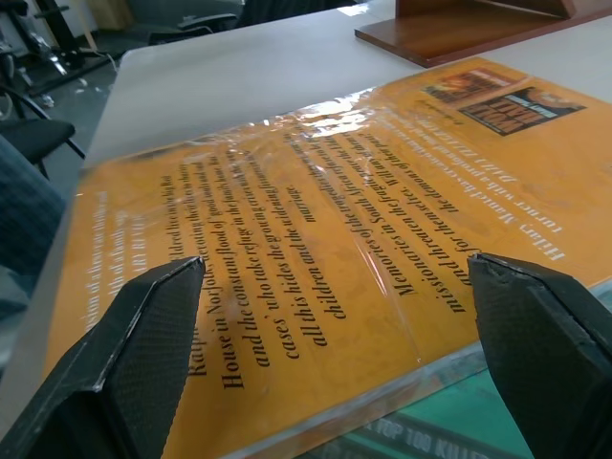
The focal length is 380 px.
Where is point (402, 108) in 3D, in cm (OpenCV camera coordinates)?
(5.6, -6.7, 20.8)

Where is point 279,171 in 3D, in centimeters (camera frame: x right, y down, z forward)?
(-1.0, -2.7, 17.3)

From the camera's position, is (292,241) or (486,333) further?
(292,241)

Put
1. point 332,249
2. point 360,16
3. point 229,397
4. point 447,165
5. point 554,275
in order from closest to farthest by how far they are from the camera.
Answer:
point 554,275, point 229,397, point 332,249, point 447,165, point 360,16

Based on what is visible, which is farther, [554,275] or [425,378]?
[425,378]

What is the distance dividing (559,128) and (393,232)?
104 mm

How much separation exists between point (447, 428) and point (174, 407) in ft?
0.23

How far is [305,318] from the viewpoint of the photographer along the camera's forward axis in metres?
0.11

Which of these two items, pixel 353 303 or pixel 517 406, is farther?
pixel 353 303

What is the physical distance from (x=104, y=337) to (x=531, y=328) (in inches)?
3.05

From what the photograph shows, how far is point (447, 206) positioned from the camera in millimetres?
137

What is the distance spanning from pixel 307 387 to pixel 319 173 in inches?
3.81

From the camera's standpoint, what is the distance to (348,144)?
0.602 feet

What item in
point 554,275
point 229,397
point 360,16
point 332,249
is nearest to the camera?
point 554,275

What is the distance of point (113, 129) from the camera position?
1.158 ft

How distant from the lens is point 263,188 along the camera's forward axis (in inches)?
6.45

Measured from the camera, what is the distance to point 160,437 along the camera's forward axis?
69 mm

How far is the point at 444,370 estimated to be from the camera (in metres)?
0.10

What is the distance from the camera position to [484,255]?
3.61 inches

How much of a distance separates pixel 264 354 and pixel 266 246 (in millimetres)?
43

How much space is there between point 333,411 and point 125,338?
0.06m

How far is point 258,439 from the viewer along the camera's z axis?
3.53 inches

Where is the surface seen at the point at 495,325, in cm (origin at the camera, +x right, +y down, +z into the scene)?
(4.4, 2.2, 8.5)
